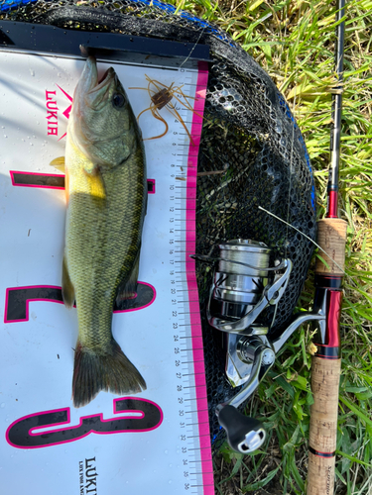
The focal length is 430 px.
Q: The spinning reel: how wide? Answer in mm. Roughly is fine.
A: 99 millimeters
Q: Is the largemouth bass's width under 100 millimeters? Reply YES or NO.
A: YES
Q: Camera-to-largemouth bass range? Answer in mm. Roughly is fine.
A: 354 millimeters
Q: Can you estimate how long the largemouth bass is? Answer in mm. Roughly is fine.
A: 279 millimeters
